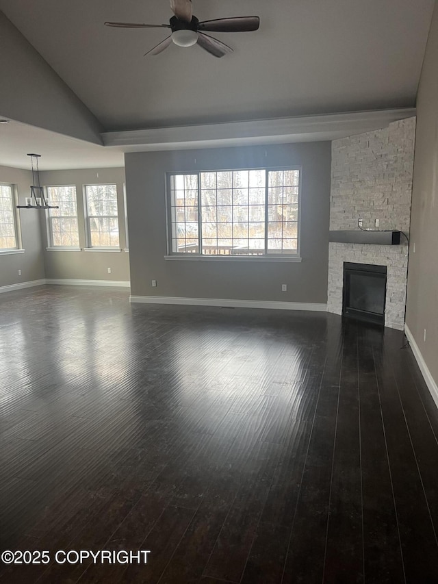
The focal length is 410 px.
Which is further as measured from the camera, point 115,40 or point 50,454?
point 115,40

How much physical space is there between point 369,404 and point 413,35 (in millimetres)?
3944

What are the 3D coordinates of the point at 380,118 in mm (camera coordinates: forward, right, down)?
(5621, 2227, -2402)

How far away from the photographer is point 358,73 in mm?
5105

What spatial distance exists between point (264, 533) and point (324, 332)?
3.96m

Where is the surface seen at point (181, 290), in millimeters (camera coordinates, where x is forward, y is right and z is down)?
(7793, -714, -26)

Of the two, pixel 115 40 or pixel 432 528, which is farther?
pixel 115 40

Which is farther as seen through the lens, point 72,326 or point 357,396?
point 72,326

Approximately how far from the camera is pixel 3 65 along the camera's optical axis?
4.72 m

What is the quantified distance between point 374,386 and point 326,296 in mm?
3274

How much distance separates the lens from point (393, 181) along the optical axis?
5652mm

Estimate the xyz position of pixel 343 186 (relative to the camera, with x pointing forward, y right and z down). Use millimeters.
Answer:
(6414, 1958, -1661)

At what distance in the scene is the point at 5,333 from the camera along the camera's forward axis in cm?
588

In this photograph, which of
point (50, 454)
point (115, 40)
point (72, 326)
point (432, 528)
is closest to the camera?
point (432, 528)

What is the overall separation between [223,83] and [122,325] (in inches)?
149

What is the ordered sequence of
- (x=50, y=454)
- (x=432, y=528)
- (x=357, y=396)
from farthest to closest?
1. (x=357, y=396)
2. (x=50, y=454)
3. (x=432, y=528)

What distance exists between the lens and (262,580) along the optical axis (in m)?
1.74

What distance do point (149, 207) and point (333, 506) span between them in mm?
6443

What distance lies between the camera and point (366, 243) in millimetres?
5930

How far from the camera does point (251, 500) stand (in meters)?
2.25

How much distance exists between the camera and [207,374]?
165 inches

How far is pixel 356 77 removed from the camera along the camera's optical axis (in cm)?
518

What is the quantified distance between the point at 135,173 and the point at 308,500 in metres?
6.69
